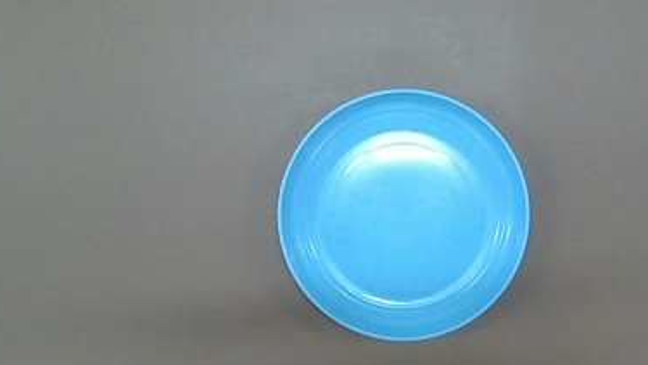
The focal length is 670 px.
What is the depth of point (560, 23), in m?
0.530
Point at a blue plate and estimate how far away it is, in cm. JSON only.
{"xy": [401, 215], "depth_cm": 54.1}
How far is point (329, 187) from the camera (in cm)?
53.5
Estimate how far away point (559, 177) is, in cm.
54.9
